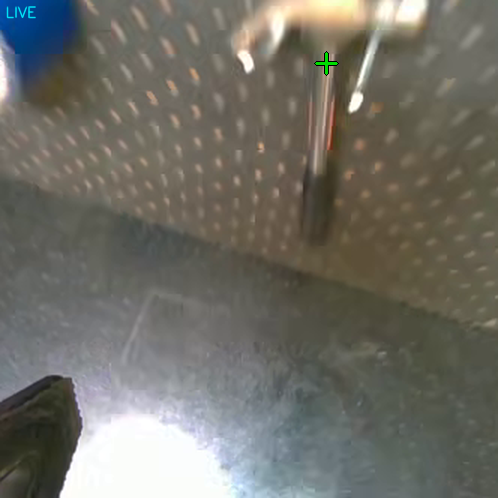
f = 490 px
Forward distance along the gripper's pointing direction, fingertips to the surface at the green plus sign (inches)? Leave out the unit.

5.5

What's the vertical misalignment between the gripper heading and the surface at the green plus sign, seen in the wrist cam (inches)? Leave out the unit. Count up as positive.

+1.5

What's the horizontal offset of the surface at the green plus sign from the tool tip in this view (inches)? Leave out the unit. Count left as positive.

-0.3

